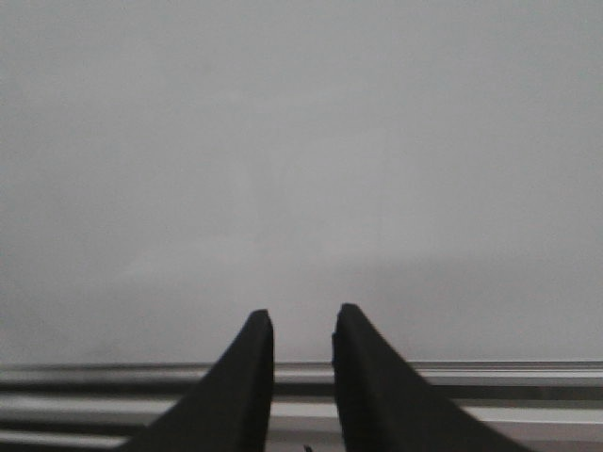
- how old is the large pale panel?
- I can't tell its age from a photo.
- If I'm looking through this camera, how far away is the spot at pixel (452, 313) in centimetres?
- 30.6 cm
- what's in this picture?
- A large, plain, pale grey-white surface with horizontal light and dark strips below it, and two dark gripper fingers at the bottom.
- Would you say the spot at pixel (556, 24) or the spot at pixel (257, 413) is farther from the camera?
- The spot at pixel (556, 24)
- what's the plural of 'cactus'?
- Cacti or cactuses
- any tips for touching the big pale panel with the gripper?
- Approach slowly and press lightly, so the dark fingers don't scuff or scratch its smooth surface.
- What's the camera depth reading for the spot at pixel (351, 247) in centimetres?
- 30.0 cm
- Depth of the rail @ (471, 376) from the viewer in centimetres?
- 32.2 cm
